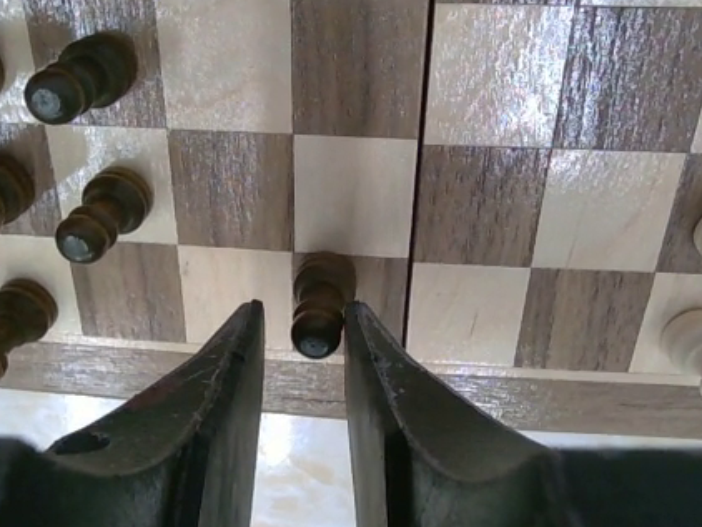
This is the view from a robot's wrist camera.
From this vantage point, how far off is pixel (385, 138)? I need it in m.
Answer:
0.146 m
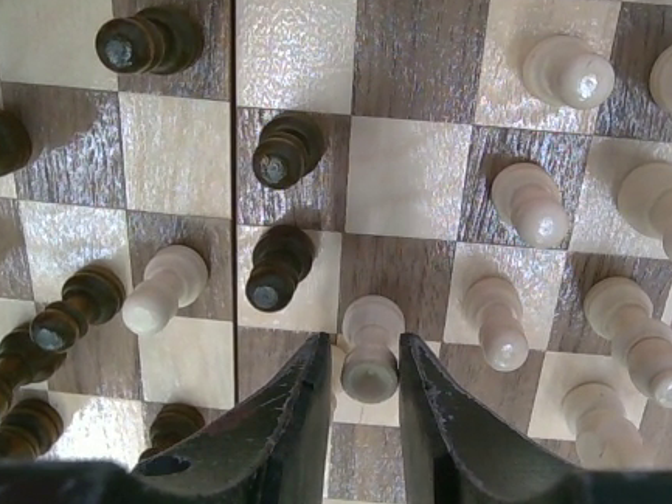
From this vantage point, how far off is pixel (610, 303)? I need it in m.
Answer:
0.152 m
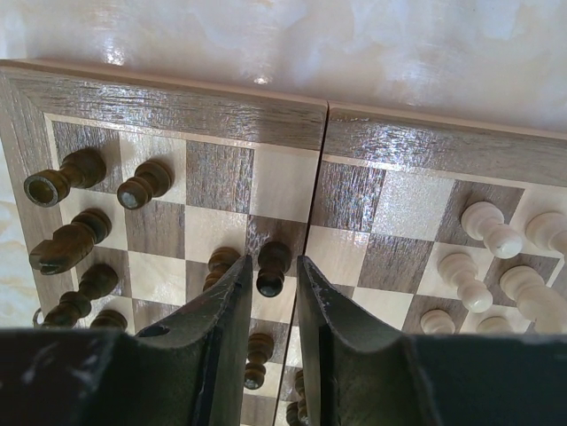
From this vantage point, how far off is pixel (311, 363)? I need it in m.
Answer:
0.090 m
